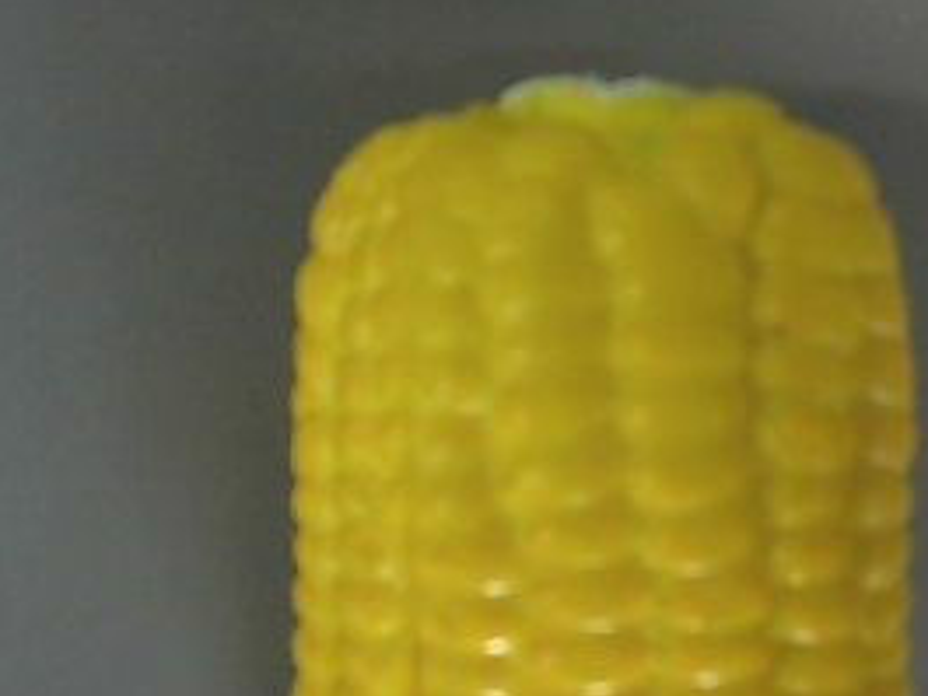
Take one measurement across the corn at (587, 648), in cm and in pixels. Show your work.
True size ≈ 4.9 cm
Endpoints: (295, 648), (905, 648)
Size in pixels = 905 − 295 = 610 px
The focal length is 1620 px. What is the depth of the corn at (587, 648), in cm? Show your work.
Depth = focal length × true size ÷ size in pixels = 1620 × 4.9 ÷ 610 = 13.0 cm
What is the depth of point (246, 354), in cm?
16.4
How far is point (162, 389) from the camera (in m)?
0.16
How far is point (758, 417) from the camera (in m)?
0.12
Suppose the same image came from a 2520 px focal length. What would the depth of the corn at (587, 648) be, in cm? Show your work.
Depth = focal length × true size ÷ size in pixels = 2520 × 4.9 ÷ 610 = 20.2 cm
